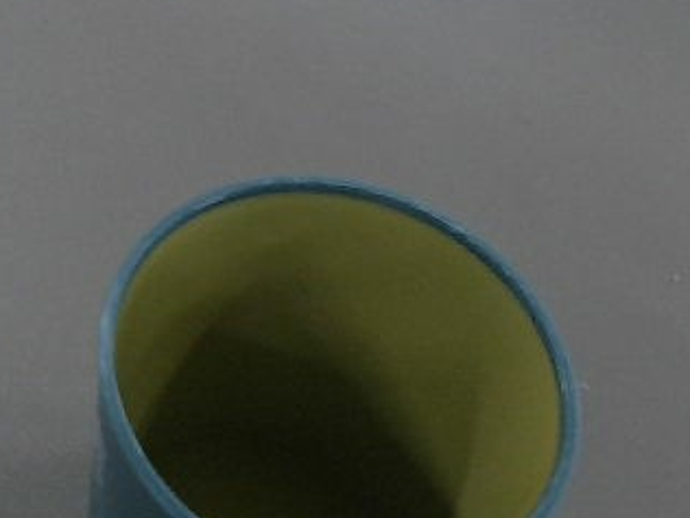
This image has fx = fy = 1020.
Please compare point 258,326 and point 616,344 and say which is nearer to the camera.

Point 258,326.

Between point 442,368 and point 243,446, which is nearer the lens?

Point 442,368.

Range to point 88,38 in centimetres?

35.3 cm.

